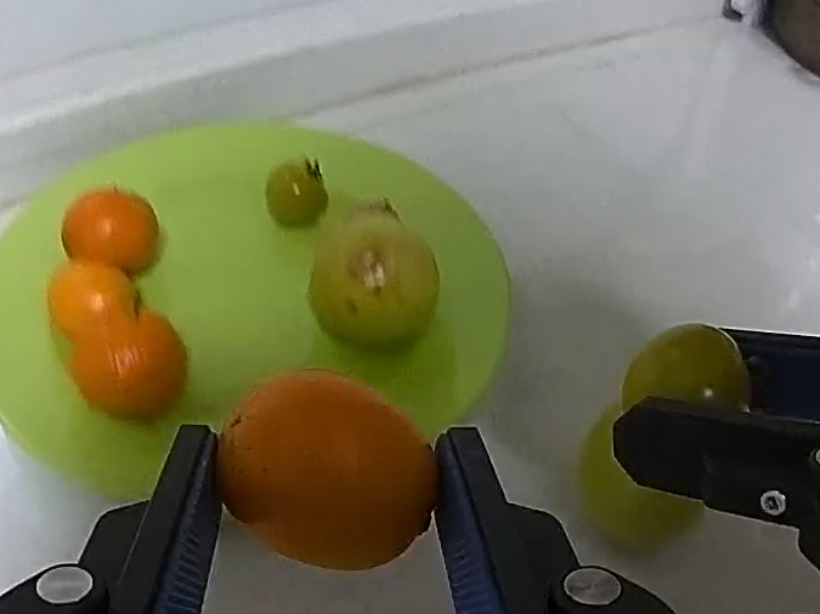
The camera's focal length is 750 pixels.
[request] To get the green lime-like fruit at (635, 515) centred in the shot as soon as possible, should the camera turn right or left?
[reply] Right
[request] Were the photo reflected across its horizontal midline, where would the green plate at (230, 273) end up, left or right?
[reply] Left
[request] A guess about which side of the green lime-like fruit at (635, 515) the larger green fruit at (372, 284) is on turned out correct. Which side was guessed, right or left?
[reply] Left
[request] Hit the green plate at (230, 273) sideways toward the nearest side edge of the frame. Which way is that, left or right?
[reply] Left
